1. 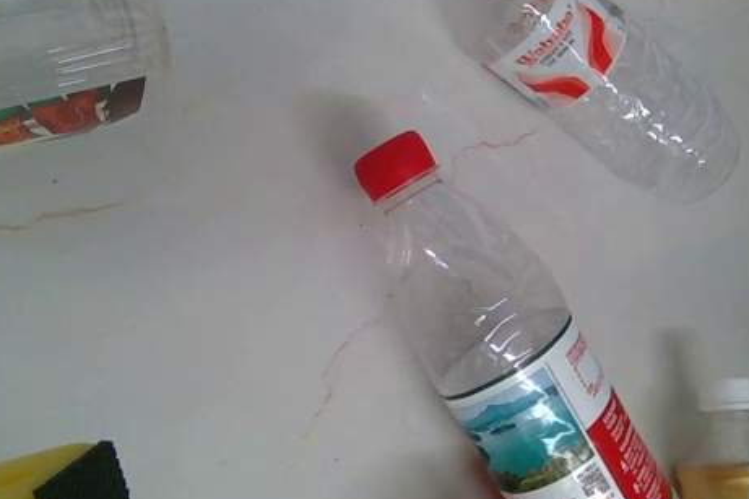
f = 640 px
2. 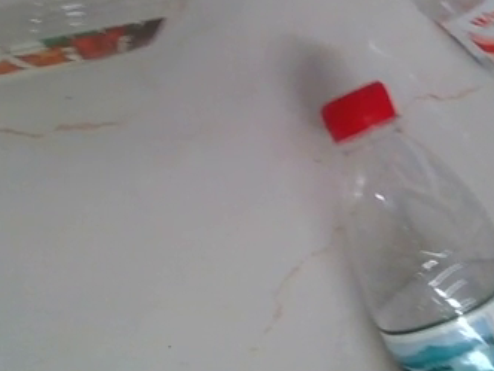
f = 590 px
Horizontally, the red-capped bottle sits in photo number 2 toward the right.
